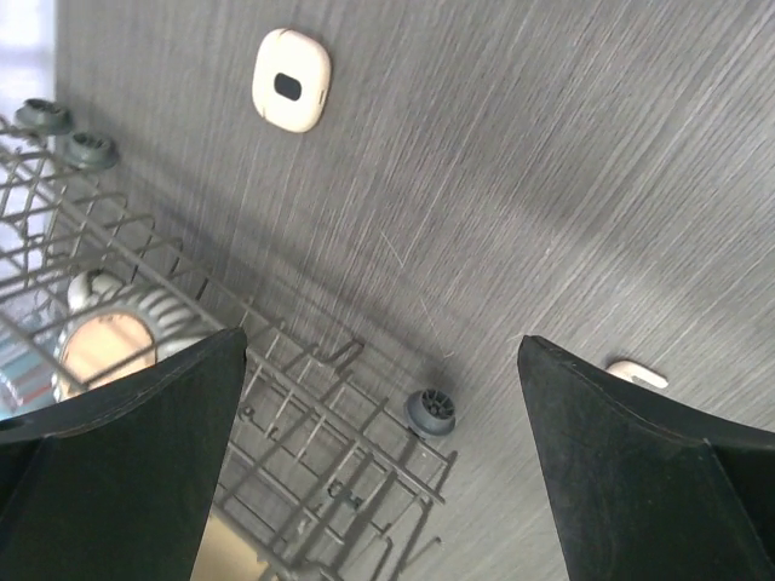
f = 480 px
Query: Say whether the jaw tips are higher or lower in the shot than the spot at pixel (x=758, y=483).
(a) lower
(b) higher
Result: b
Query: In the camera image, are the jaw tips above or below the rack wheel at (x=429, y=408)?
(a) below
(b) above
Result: b
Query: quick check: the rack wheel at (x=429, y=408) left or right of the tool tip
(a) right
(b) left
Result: a
